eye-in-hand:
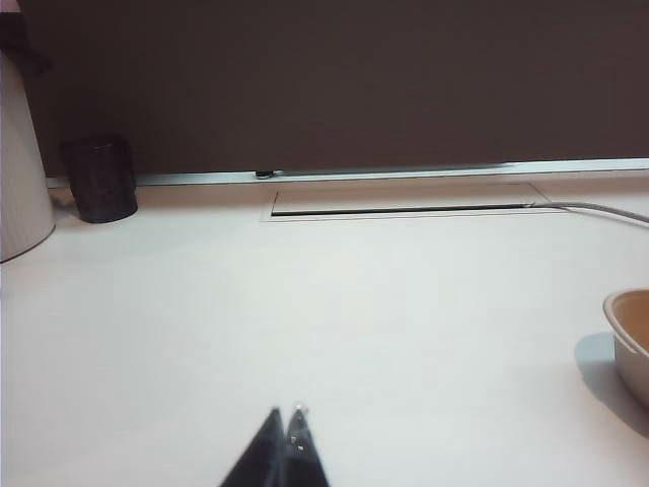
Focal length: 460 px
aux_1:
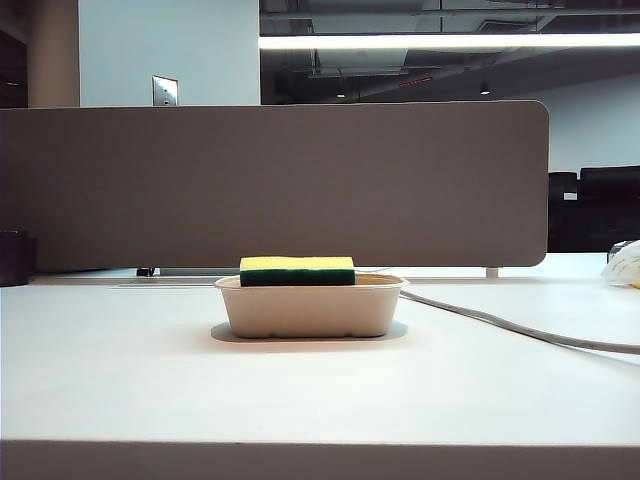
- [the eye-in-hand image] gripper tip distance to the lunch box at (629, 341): 0.269 m
